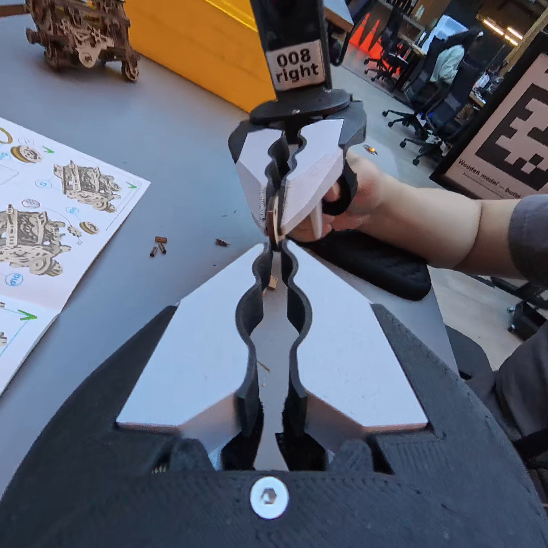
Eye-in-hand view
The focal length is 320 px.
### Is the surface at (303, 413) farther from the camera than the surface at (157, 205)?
no

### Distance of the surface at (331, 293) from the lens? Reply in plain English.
I'd estimate 100 mm.

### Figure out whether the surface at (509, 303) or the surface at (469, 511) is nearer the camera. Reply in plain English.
The surface at (469, 511) is in front.

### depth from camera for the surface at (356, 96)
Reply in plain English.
Estimated at 4227 mm.

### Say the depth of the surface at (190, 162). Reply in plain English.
341 mm, roughly.

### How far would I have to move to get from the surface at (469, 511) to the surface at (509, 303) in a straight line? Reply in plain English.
Just about 2688 mm.

